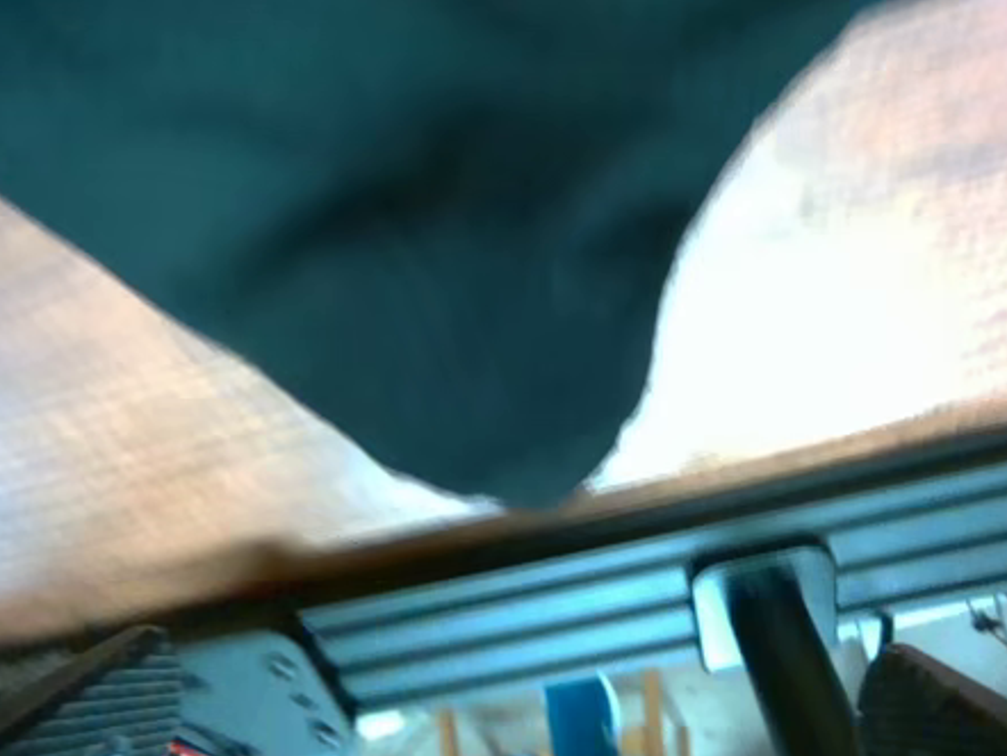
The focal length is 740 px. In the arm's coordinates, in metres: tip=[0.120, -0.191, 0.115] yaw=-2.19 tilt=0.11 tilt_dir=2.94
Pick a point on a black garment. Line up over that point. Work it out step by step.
Black garment: pixel (388, 181)
Where the gripper would land: (503, 308)
Offset right in the picture ≈ -0.029 m
Offset up in the picture ≈ 0.030 m
Picture right, in the arm's axes = (cos(yaw), sin(yaw)) = (cos(-2.19), sin(-2.19)) = (-0.580, -0.814)
Picture up, in the arm's axes = (-sin(yaw), cos(yaw)) = (0.814, -0.580)
Move = offset right × picture right + offset up × picture up = -0.029 × (-0.580, -0.814) + 0.030 × (0.814, -0.580) = (0.041, 0.006) m
Target = tip + move = (0.120, -0.191) + (0.041, 0.006) = (0.161, -0.185) m
Length of the move = √(0.041² + 0.006²) = 0.041 m
Lined up before moving (within 0.02 m)? 0.041 ≥ 0.02, so no
